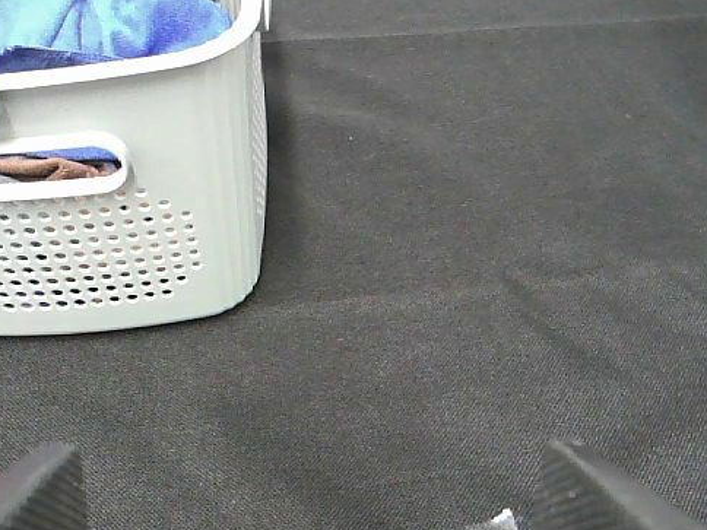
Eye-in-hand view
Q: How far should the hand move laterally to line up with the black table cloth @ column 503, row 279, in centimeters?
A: 13.6 to the right
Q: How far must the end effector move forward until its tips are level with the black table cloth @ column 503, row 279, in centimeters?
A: 35.9
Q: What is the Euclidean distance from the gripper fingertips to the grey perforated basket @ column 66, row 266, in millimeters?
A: 325
